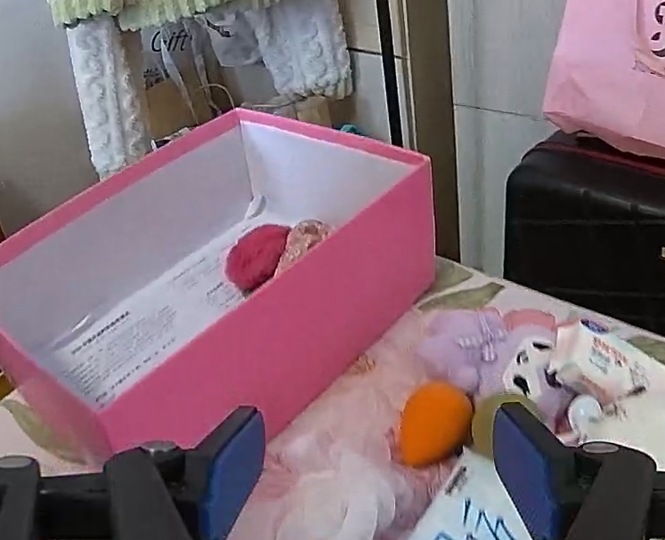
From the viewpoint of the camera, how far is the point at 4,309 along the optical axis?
444 mm

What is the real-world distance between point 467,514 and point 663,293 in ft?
2.147

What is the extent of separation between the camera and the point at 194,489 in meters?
0.102

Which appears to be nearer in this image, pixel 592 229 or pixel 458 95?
pixel 592 229

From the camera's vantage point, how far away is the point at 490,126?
3.808 ft

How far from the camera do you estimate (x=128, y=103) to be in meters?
1.140

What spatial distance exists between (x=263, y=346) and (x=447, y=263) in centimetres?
21.7

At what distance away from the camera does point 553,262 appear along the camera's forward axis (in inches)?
37.16

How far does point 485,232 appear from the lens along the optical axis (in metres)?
1.304

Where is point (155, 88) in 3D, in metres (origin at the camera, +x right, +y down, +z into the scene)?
(-0.445, -0.450, 1.570)

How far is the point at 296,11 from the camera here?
4.239 feet

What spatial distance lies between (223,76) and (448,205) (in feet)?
2.404

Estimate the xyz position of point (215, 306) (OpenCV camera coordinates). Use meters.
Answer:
(-0.093, 0.029, 0.524)

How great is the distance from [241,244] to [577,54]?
2.011ft

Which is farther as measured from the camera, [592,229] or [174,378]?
[592,229]

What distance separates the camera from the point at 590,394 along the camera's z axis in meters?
0.364

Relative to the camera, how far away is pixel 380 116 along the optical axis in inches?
57.10

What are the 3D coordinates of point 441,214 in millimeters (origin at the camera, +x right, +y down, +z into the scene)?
(241, -122, 1449)

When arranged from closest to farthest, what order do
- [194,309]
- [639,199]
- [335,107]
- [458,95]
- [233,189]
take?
[194,309] → [233,189] → [639,199] → [458,95] → [335,107]

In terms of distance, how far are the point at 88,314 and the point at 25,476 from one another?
45.5cm

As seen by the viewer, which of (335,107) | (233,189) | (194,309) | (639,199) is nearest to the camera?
(194,309)

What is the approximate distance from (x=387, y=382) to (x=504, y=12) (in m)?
0.803

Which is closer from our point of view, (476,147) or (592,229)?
(592,229)
